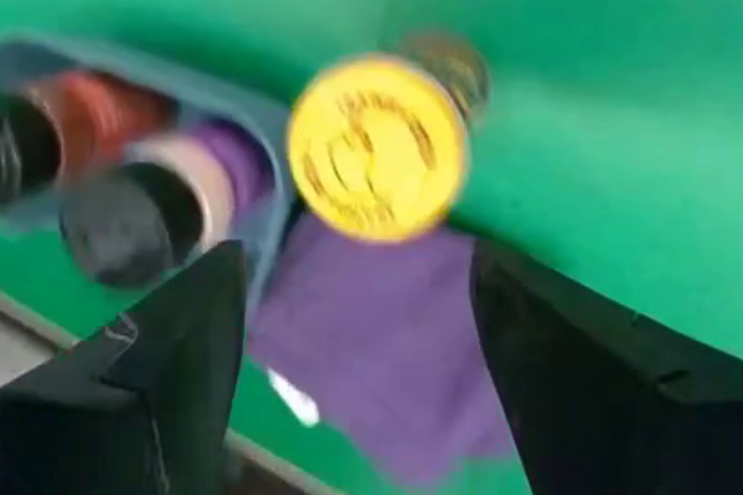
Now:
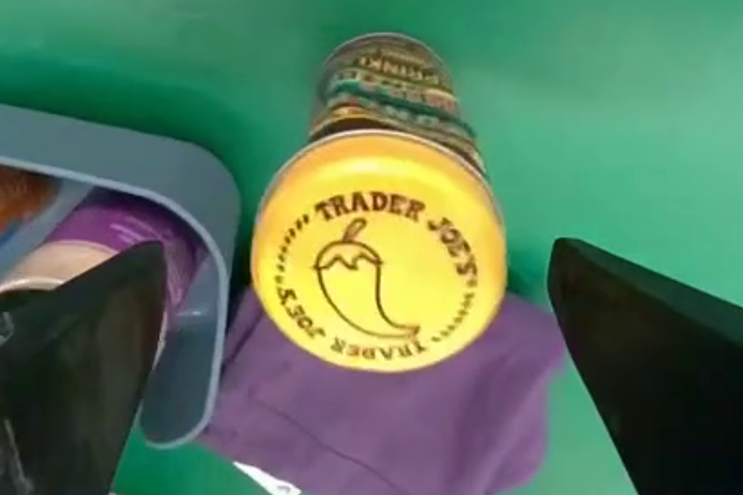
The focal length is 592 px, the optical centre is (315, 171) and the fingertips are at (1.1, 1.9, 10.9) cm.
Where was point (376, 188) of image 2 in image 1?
[379, 92]
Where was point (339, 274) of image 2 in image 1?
[344, 151]
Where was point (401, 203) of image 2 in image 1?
[394, 106]
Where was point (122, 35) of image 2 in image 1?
[241, 11]
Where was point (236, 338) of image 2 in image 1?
[286, 261]
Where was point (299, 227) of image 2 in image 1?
[323, 114]
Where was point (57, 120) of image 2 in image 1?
[184, 68]
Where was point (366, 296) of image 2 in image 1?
[359, 170]
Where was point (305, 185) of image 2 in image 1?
[331, 86]
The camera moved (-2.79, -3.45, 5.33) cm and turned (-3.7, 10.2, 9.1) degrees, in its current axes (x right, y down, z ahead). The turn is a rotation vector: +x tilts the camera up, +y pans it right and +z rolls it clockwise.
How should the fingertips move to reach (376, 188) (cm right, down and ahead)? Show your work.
Same point in image 1: (379, 92)
Lens distortion: small
With the camera's turn undone = (379, 92) rotated by (3.7, -10.2, -9.1) degrees = (257, 52)
Parallax in y = 52 − 188 = -136 px
Pixels from centre = 52 − 171 = -119 px
Depth = (focal length × move down − pixels from centre × move ahead) / parallax = (592 × (-3.45) − (-119) × 5.33) / (-136) = (-2042.4 − (-634.27)) / (-136) = -1408.13 / (-136) = 10.4 cm
Right of the camera = (x − centre x) × depth / focal length = (376 − 315) × 10.4 / 592 = 1.1 cm
Down from the camera = (y − centre y) × depth / focal length = (188 − 171) × 10.4 / 592 = 0.3 cm
Offset = (right, down, depth) − fingertips = (1.1, 0.3, 10.4) − (1.1, 1.9, 10.9) = (0.0, -1.6, -0.5) cm
Is that point where the fingertips would close? maybe
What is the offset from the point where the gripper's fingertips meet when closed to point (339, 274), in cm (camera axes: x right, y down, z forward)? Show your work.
Same point in image 1: (344, 151)
Lens distortion: small
With the camera's turn undone = (344, 151) rotated by (3.7, -10.2, -9.1) degrees = (232, 116)
Parallax in y = 116 − 274 = -158 px
Pixels from centre = 116 − 171 = -55 px
Depth = (focal length × move down − pixels from centre × move ahead) / parallax = (592 × (-3.45) − (-55) × 5.33) / (-158) = (-2042.4 − (-293.15)) / (-158) = -1749.25 / (-158) = 11.1 cm
Right of the camera = (x − centre x) × depth / focal length = (339 − 315) × 11.1 / 592 = 0.4 cm
Down from the camera = (y − centre y) × depth / focal length = (274 − 171) × 11.1 / 592 = 1.9 cm
Offset = (right, down, depth) − fingertips = (0.4, 1.9, 11.1) − (1.1, 1.9, 10.9) = (-0.7, 0.0, 0.2) cm
Is that point where the fingertips would close? yes
